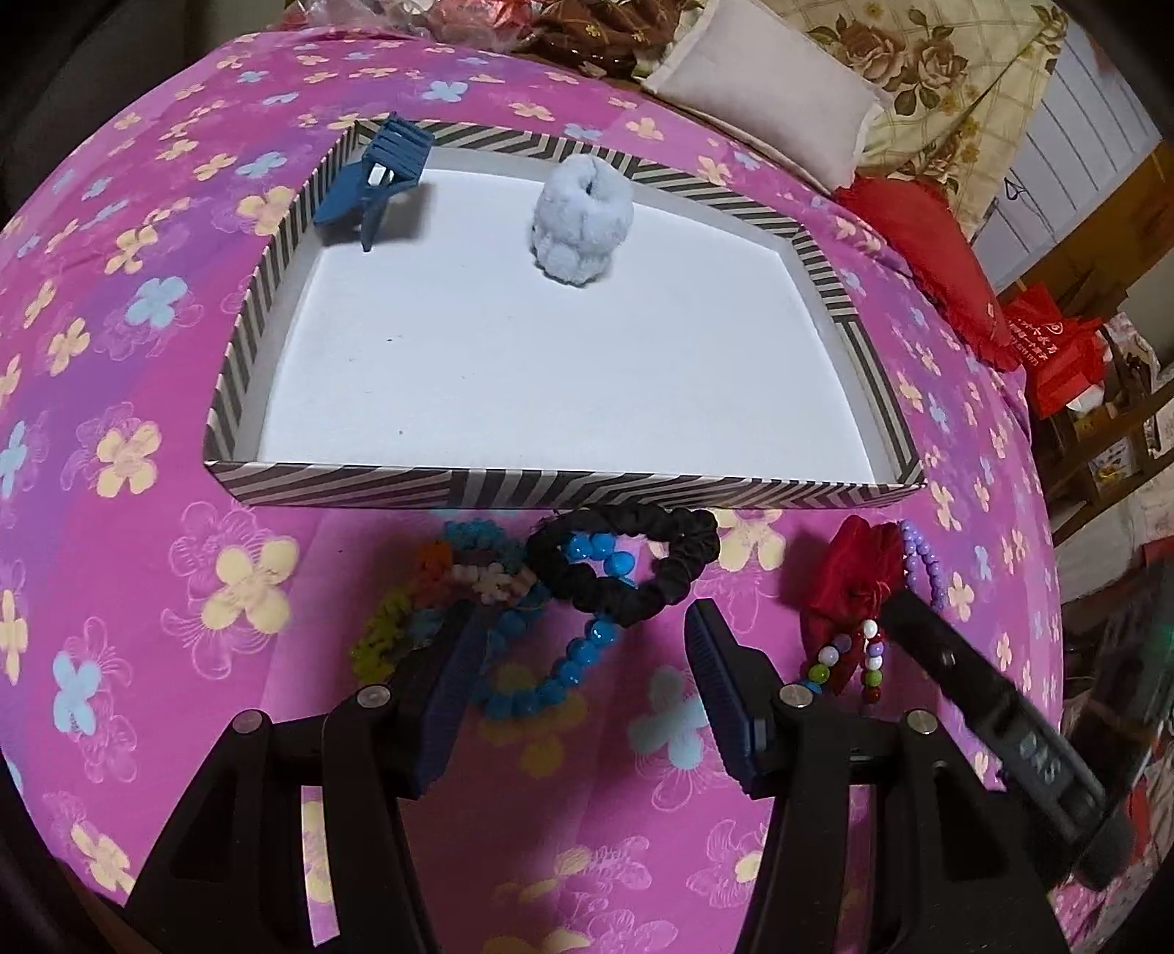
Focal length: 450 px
* **shallower of the pale fluffy scrunchie @ (585, 203) and the bedspread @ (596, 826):** the bedspread
* **closest between the striped tray and the blue clip:** the striped tray
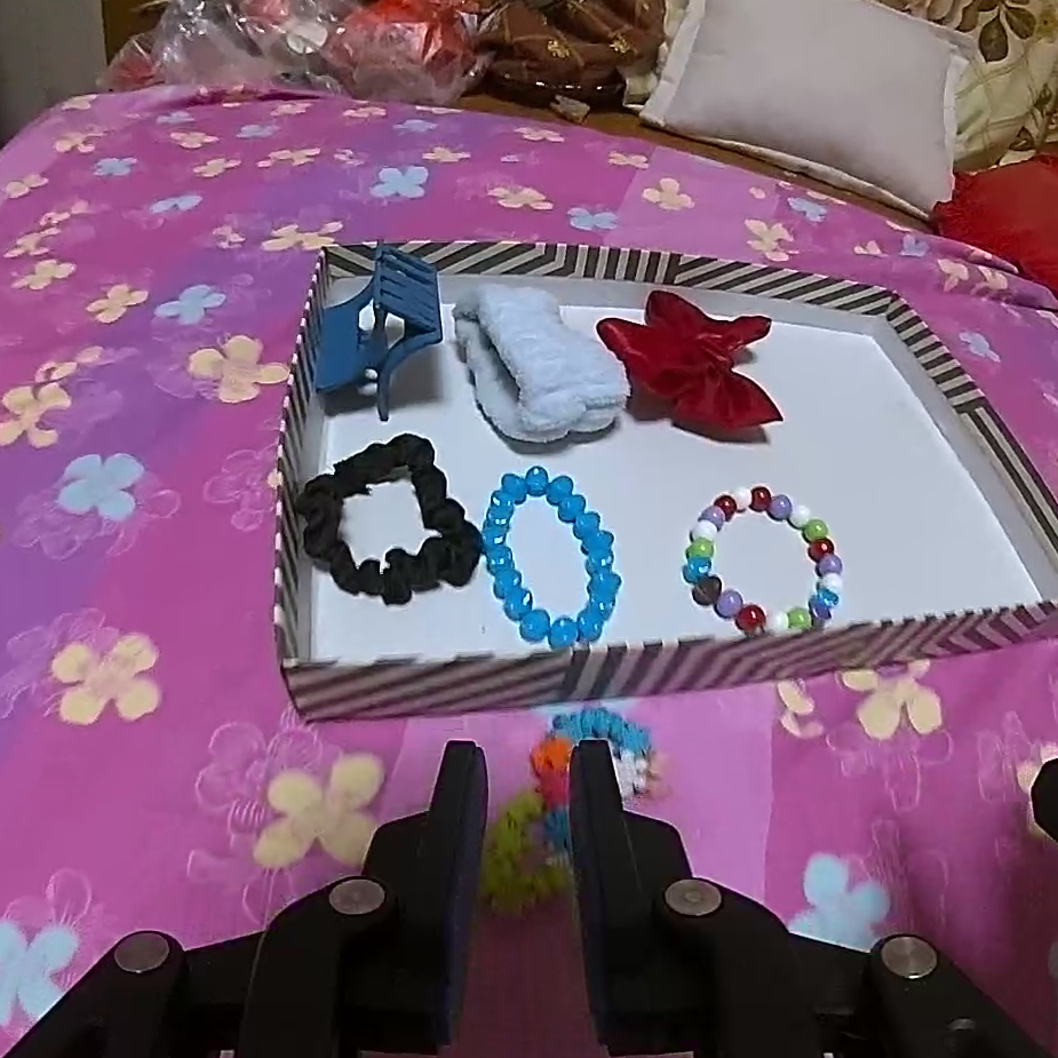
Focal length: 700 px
* **shallower of the striped tray and the red bow:** the striped tray
